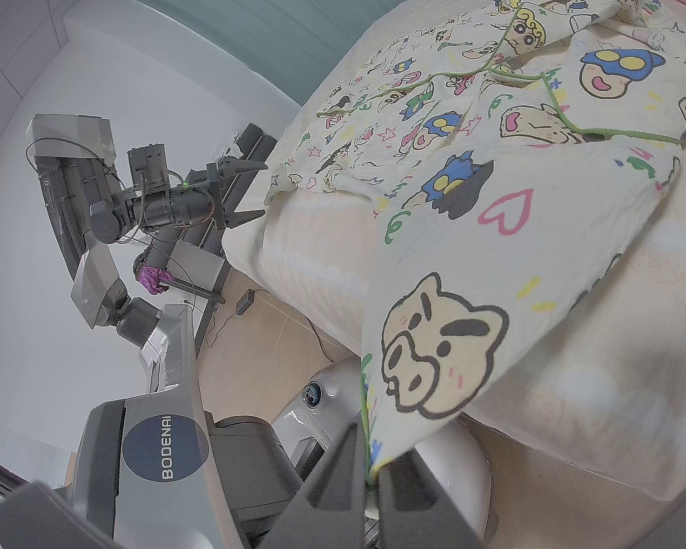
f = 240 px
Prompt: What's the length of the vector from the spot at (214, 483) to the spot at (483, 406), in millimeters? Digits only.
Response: 205

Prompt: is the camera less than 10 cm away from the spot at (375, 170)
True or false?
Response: False.

